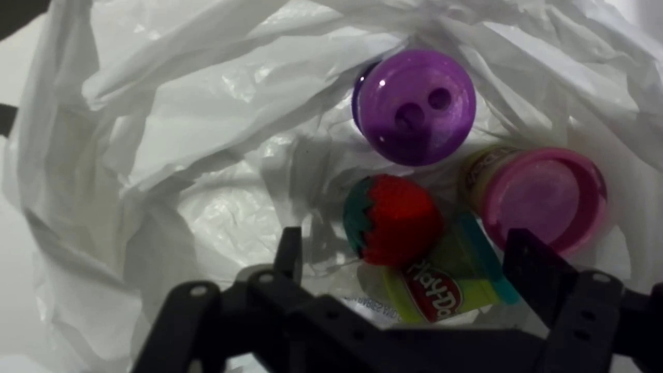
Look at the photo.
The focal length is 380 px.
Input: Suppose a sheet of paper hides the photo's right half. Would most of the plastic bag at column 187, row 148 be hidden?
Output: No
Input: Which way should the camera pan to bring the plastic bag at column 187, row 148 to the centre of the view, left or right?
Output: Left
